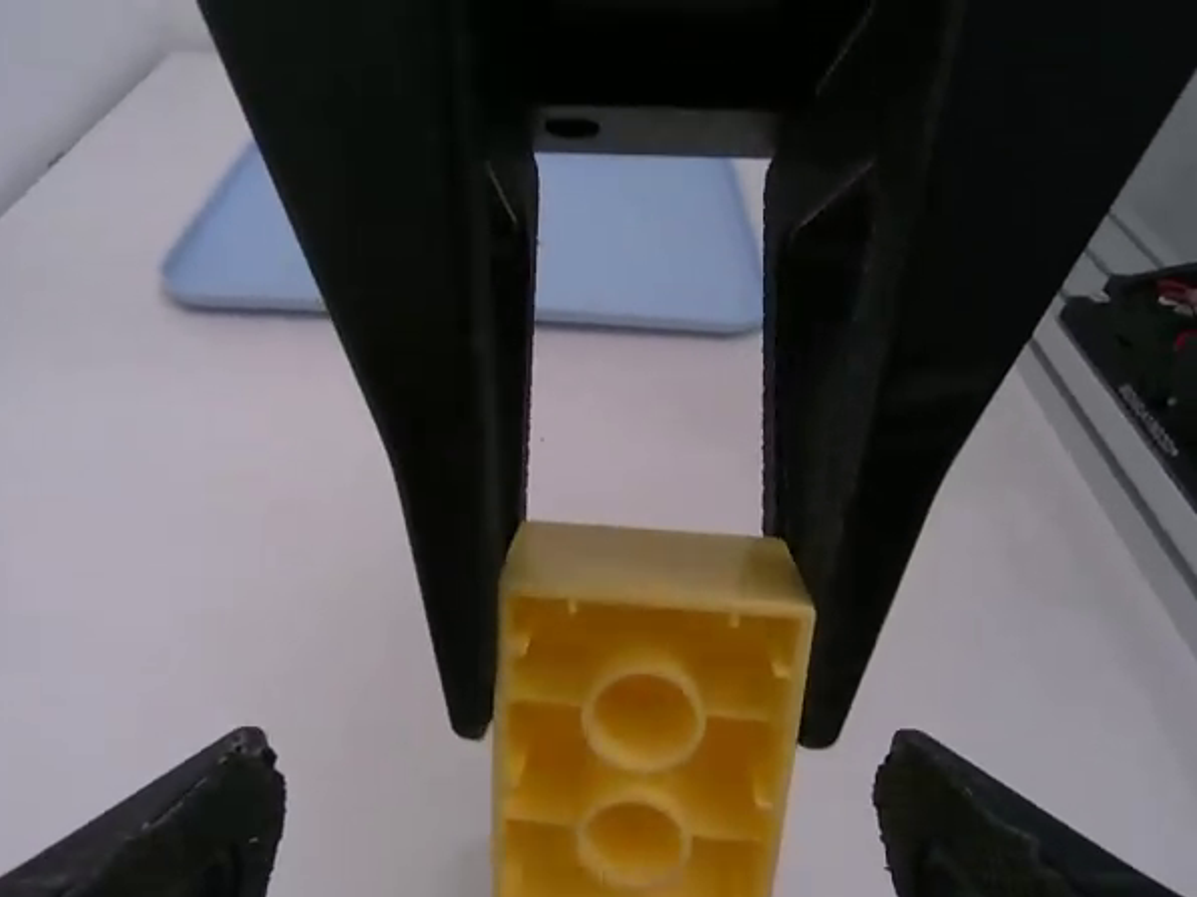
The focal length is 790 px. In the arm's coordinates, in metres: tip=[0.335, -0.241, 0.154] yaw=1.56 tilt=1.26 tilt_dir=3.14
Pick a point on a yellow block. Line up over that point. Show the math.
Yellow block: pixel (645, 745)
Spot straight below the gripper: (575, 773)
Offset right in the picture ~ 0.008 m
Offset up in the picture ~ -0.003 m
Picture right, in the arm's axes = (cos(yaw), sin(yaw)) = (cos(1.56), sin(1.56)) = (0.011, 1.000)
Picture up, in the arm's axes = (-sin(yaw), cos(yaw)) = (-1.000, 0.011)
Move = offset right * picture right + offset up * picture up = 0.008 * (0.011, 1.000) + (-0.003) * (-1.000, 0.011) = (0.003, 0.008) m
New position = tip + move = (0.335, -0.241) + (0.003, 0.008) = (0.338, -0.233) m
Distance to move = sqrt(0.003**2 + 0.008**2) = 0.009 m
Lined up before the move (within 0.02 m)? 0.009 < 0.02, so yes
